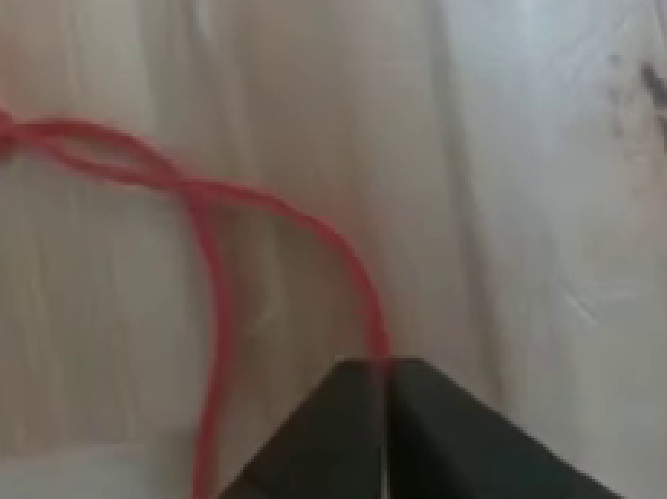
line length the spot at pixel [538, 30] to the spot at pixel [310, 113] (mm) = 29
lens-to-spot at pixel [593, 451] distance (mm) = 117
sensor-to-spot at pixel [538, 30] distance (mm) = 111
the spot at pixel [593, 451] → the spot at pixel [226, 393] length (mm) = 46
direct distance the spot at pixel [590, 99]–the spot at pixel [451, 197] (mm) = 20
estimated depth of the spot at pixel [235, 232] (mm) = 113
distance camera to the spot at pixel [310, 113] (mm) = 111
